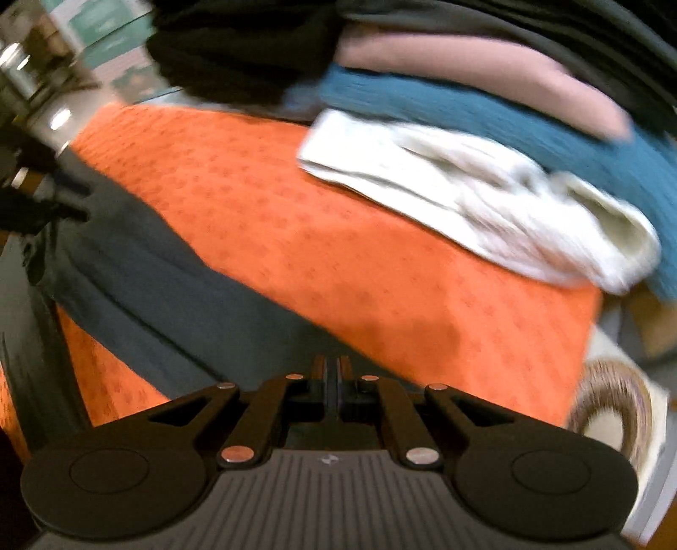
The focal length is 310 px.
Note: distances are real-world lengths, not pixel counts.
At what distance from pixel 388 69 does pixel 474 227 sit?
0.13 metres

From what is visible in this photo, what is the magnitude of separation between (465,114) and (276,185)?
16.8 cm

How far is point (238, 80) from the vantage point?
24.3cm

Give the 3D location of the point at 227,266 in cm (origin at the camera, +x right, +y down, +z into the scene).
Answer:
(-8.2, -2.0, 24.6)

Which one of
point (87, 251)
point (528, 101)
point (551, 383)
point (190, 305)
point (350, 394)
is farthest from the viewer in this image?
point (87, 251)

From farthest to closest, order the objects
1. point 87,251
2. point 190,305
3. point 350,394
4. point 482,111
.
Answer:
1. point 87,251
2. point 190,305
3. point 482,111
4. point 350,394

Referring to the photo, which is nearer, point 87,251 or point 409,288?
point 409,288

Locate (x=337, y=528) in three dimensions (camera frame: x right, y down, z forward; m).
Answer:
(0.001, 0.036, 0.039)

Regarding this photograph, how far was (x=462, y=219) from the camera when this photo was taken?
0.21 meters

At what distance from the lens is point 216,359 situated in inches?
8.61

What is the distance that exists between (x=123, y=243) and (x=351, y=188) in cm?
21.9

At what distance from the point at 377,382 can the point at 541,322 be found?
7.02 inches

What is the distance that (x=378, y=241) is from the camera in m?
0.24

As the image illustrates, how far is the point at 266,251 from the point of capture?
24.6cm

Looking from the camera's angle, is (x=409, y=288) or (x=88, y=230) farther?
(x=88, y=230)

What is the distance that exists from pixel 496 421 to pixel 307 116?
30.0 cm

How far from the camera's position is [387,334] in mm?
214

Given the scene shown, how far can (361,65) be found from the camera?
18.6cm

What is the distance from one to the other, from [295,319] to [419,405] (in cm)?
14.8

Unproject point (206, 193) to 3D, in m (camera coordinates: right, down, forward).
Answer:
(-0.117, -0.093, 0.275)

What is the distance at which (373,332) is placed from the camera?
0.707 feet

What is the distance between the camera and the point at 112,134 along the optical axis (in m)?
0.35

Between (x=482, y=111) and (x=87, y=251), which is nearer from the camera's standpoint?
(x=482, y=111)
